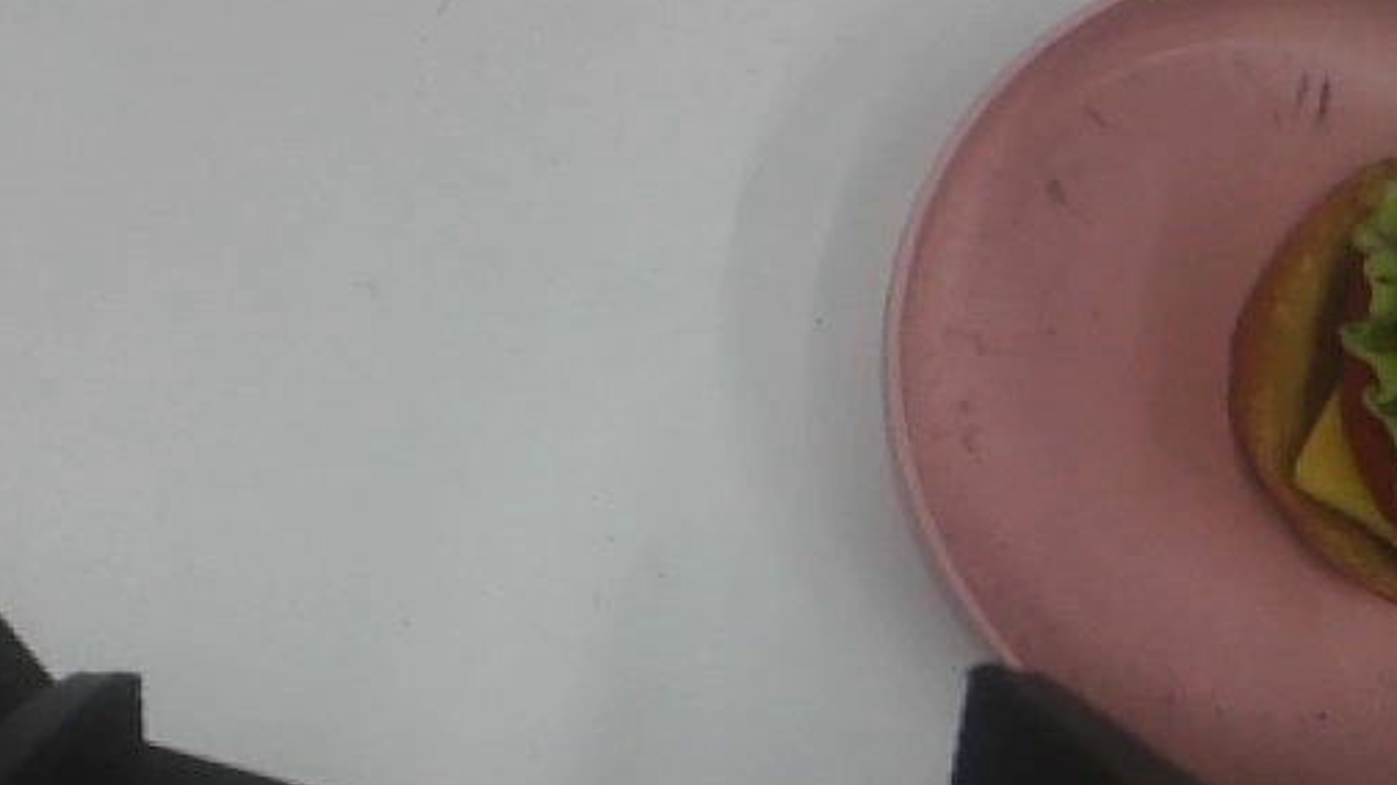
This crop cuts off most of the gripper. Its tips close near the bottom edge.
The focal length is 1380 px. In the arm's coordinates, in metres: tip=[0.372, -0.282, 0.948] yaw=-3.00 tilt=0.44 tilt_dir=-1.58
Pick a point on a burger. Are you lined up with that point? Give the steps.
Burger: at (1356, 371)
Going straight down, the gripper lands at: (466, 604)
Gap right in the image ≈ 0.181 m
Gap up in the image ≈ 0.051 m
Image right, in the arm's axes = (cos(yaw), sin(yaw)) = (cos(-3.00), sin(-3.00)) = (-0.990, -0.141)
Image up, in the arm's axes = (-sin(yaw), cos(yaw)) = (0.141, -0.990)
Move = gap right × image right + gap up × image up = 0.181 × (-0.990, -0.141) + 0.051 × (0.141, -0.990) = (-0.172, -0.076) m
New position = tip + move = (0.372, -0.282) + (-0.172, -0.076) = (0.200, -0.358) m
Distance to move = √((-0.172)² + (-0.076)²) = 0.188 m
Lined up (within 0.02 m)? 0.188 ≥ 0.02, so no
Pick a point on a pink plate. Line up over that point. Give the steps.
Pink plate: at (1074, 357)
Going straight down, the gripper lands at: (466, 604)
Gap right in the image ≈ 0.146 m
Gap up in the image ≈ 0.059 m
Image right, in the arm's axes = (cos(yaw), sin(yaw)) = (cos(-3.00), sin(-3.00)) = (-0.990, -0.141)
Image up, in the arm's axes = (-sin(yaw), cos(yaw)) = (0.141, -0.990)
Move = gap right × image right + gap up × image up = 0.146 × (-0.990, -0.141) + 0.059 × (0.141, -0.990) = (-0.136, -0.079) m
New position = tip + move = (0.372, -0.282) + (-0.136, -0.079) = (0.236, -0.361) m
Distance to move = √((-0.136)² + (-0.079)²) = 0.157 m
Lined up before the move (within 0.02 m)? 0.157 ≥ 0.02, so no
